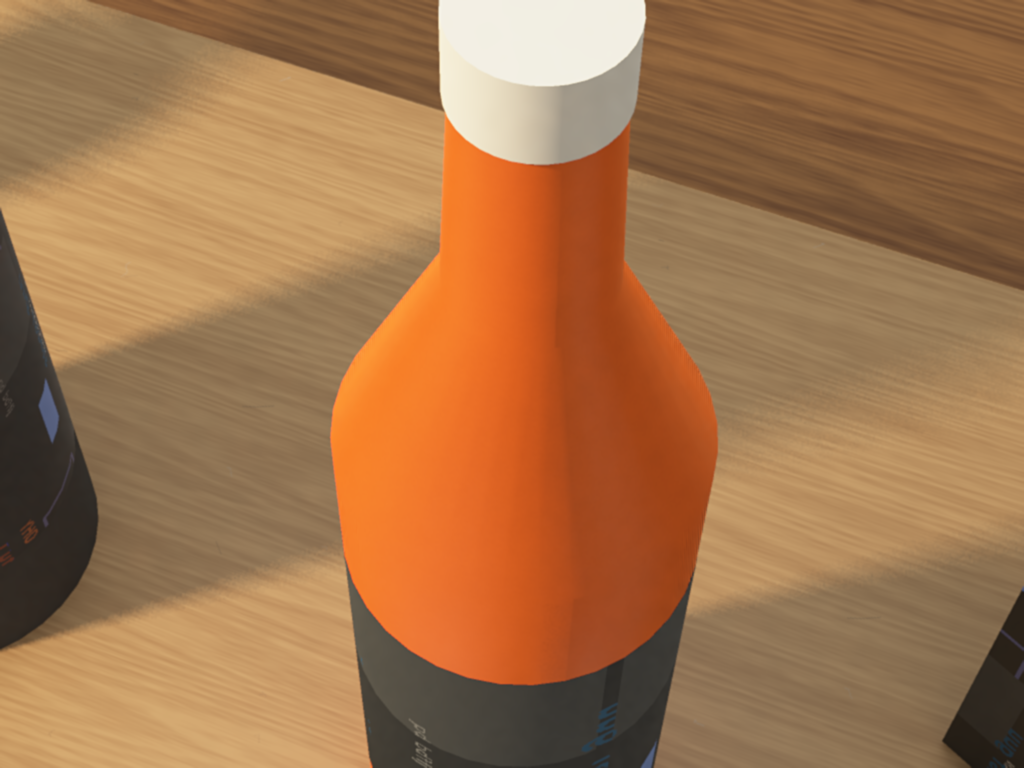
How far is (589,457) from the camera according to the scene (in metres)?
0.33

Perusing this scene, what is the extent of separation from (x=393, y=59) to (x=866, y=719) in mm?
1362

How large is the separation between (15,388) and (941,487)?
0.919ft

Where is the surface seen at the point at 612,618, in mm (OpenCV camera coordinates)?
(19, 45, 362)

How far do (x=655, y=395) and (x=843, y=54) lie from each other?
155.5 cm

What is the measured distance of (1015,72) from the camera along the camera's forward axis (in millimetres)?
1820

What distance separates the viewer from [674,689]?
0.54 metres

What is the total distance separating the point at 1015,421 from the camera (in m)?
0.59

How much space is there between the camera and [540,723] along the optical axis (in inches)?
15.51

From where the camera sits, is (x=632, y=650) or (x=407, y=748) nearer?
(x=632, y=650)

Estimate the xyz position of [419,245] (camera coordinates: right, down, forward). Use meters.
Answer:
(-0.031, -0.046, 0.627)

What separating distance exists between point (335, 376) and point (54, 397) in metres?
0.11

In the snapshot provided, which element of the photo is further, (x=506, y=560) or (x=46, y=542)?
(x=46, y=542)

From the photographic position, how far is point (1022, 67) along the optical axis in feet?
5.99

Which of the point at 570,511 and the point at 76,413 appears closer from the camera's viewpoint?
the point at 570,511

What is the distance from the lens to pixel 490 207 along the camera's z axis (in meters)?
0.29

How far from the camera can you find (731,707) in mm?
537

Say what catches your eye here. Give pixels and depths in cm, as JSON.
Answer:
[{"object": "bottle", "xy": [524, 426], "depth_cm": 32.5}]
